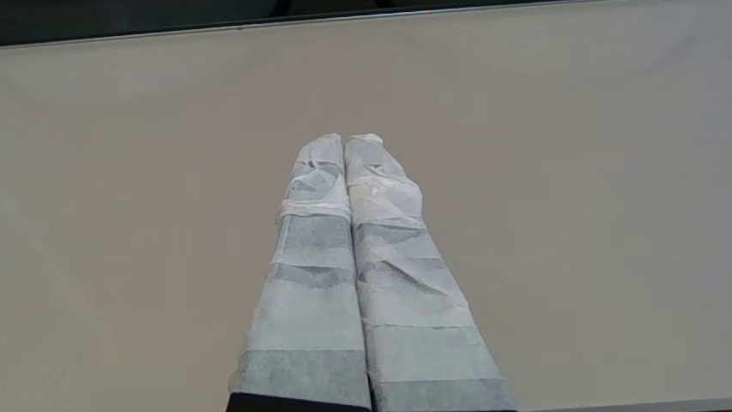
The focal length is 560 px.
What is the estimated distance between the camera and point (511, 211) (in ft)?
0.93

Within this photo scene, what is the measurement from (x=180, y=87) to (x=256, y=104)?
0.170 feet

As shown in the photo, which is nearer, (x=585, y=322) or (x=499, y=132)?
(x=585, y=322)

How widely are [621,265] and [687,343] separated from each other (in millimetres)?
39

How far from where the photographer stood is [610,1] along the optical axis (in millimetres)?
397

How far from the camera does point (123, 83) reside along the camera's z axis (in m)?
0.33

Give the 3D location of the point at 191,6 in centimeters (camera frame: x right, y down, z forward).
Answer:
(-12.5, -14.3, 38.3)

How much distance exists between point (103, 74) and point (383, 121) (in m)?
0.18

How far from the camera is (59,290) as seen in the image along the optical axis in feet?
0.80

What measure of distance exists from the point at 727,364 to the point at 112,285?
259mm

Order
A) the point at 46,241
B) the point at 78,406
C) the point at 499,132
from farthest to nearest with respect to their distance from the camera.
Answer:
the point at 499,132 → the point at 46,241 → the point at 78,406

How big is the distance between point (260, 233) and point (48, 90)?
0.594 ft

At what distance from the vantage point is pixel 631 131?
321 millimetres

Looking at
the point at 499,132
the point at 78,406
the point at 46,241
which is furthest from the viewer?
the point at 499,132

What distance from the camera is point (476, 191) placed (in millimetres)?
290

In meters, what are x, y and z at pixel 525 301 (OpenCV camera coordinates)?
(0.068, 0.041, 0.253)

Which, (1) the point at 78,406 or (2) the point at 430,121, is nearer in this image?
(1) the point at 78,406

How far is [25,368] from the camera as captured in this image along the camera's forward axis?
0.720 feet

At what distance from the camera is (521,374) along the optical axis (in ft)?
0.76

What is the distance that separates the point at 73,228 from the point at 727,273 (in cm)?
30.5

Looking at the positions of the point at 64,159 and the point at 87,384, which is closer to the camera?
the point at 87,384

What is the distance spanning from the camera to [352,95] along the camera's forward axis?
0.33 metres

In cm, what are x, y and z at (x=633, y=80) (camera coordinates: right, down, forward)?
(15.6, -7.4, 34.7)
